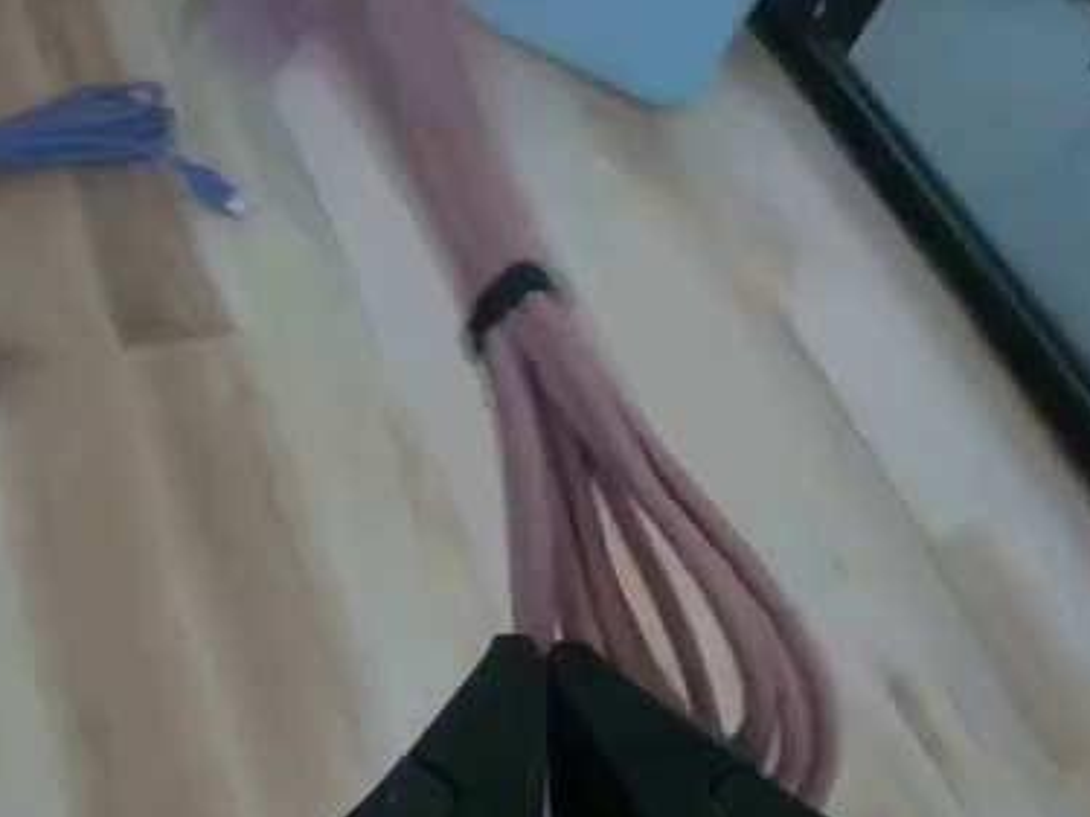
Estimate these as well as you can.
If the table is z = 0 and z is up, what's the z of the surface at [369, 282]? 0 mm.
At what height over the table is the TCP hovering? 163 mm.
